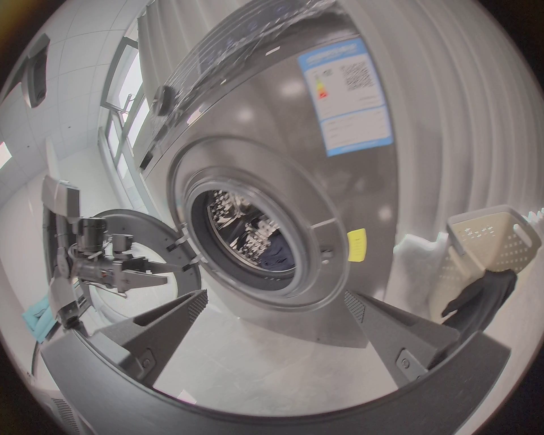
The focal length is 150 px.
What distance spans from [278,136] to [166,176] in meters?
0.292

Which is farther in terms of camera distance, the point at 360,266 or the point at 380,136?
the point at 360,266

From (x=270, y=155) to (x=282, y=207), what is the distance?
0.074 m

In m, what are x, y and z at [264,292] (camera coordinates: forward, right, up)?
(0.364, -0.021, -0.203)

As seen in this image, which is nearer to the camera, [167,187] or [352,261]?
[352,261]

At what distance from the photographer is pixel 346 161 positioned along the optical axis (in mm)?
138

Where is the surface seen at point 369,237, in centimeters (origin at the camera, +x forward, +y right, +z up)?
(16.6, 12.3, -2.7)

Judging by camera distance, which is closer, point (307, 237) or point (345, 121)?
point (345, 121)

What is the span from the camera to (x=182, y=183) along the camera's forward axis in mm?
293

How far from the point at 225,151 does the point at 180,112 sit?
4.31 inches

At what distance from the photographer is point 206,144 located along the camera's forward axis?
20.7 cm

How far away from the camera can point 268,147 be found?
168 millimetres

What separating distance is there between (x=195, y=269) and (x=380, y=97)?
542 mm

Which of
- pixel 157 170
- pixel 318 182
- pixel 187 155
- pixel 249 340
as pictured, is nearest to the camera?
pixel 318 182

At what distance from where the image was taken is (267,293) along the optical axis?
1.177 ft

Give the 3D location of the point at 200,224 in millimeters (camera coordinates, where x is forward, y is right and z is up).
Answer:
(386, -201, -23)

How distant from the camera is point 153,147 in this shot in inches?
10.05

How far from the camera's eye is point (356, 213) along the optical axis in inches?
6.28

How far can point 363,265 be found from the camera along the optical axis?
188 mm

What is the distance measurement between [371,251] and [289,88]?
22.0 cm

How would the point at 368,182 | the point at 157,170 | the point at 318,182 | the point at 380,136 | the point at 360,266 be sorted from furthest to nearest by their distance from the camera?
the point at 157,170 > the point at 360,266 > the point at 318,182 > the point at 368,182 > the point at 380,136

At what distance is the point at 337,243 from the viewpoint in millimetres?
196

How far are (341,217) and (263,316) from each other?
0.474 meters
